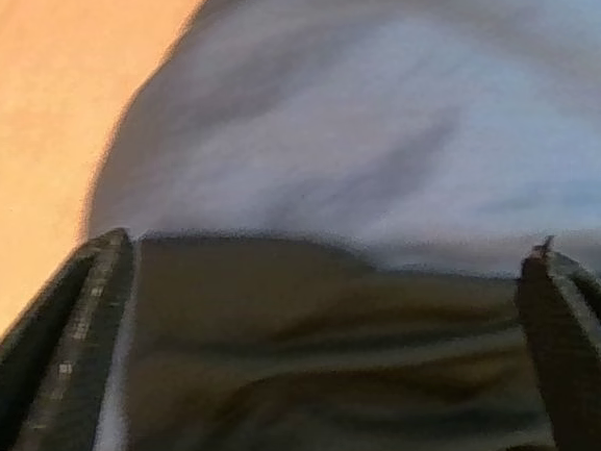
How far back from the lens is pixel (351, 97)? Tell me briefly.
Answer:
Looks like 22.9 centimetres.
How far back from the lens is pixel (435, 274)? Tell me briefly.
Answer:
Looks like 23.3 centimetres.
How far back from the lens is pixel (390, 439)? Tell me briefly.
Answer:
Looks like 22.3 centimetres.
How far back from the lens is pixel (272, 207)? Tell me briefly.
Answer:
Looks like 23.4 centimetres.
